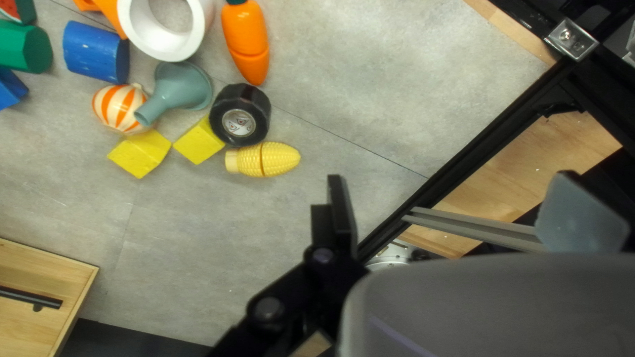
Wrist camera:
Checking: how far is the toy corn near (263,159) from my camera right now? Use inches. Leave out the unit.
14.3
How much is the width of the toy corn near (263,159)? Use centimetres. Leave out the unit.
3.6
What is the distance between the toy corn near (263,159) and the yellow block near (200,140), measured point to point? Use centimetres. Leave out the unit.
6.4
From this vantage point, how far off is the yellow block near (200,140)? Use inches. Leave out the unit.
13.7
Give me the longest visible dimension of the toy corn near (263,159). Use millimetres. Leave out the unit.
79
